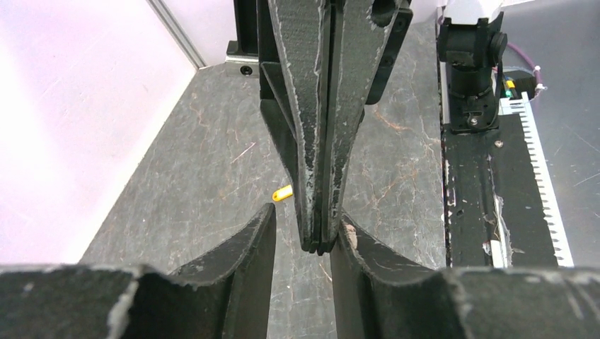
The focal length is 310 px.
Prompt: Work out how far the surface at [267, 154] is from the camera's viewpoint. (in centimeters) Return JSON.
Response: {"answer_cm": 63}

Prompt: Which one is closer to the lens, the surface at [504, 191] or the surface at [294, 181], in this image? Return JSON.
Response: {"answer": "surface at [294, 181]"}

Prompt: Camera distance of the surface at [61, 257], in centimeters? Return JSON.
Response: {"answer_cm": 63}

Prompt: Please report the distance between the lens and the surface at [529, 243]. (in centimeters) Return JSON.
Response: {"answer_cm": 37}

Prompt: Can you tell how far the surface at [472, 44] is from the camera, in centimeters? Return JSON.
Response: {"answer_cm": 43}

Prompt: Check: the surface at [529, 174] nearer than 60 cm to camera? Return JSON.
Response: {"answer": true}

